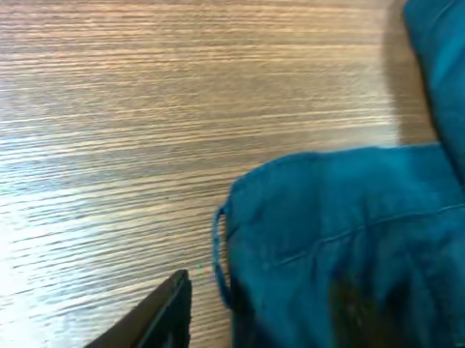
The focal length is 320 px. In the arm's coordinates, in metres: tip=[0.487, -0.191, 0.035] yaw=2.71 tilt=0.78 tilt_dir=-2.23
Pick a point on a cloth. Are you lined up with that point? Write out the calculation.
Cloth: at (387, 242)
Going straight down, the gripper lands at: (237, 281)
Error right in the picture ≈ 0.074 m
Error up in the picture ≈ 0.019 m
Picture right, in the arm's axes = (cos(yaw), sin(yaw)) = (cos(2.71), sin(2.71)) = (-0.908, 0.418)
Picture up, in the arm's axes = (-sin(yaw), cos(yaw)) = (-0.418, -0.908)
Move = error right × picture right + error up × picture up = 0.074 × (-0.908, 0.418) + 0.019 × (-0.418, -0.908) = (-0.075, 0.014) m
New position = tip + move = (0.487, -0.191) + (-0.075, 0.014) = (0.412, -0.177) m
Distance to move = √((-0.075)² + 0.014²) = 0.076 m
Lined up (within 0.02 m)? 0.076 ≥ 0.02, so no
